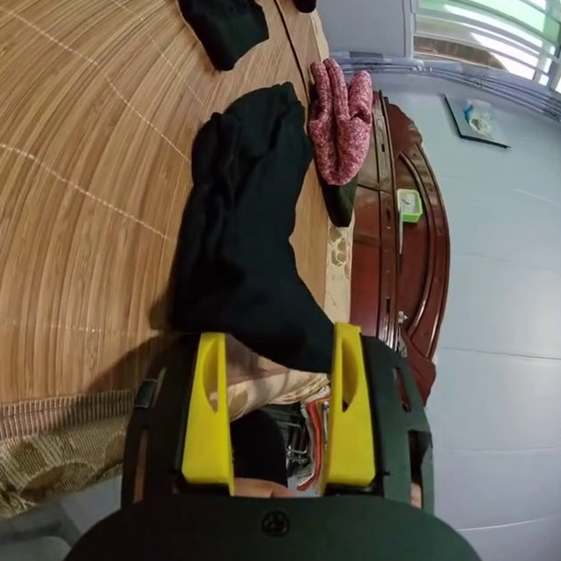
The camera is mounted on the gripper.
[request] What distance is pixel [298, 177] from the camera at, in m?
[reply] Around 0.515 meters.
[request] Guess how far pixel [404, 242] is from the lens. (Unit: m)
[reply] Around 1.520 meters.
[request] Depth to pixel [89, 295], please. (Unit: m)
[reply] Depth: 0.121 meters.
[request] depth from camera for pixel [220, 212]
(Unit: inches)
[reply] 8.7 inches, roughly.
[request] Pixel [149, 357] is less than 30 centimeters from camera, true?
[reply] Yes.
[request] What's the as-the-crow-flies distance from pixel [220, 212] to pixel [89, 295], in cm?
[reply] Approximately 13.4 centimeters.
